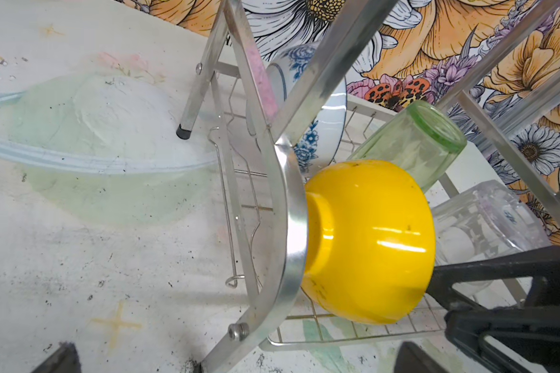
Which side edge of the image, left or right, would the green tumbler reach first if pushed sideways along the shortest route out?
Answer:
right
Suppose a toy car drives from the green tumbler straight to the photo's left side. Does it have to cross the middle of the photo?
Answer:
yes
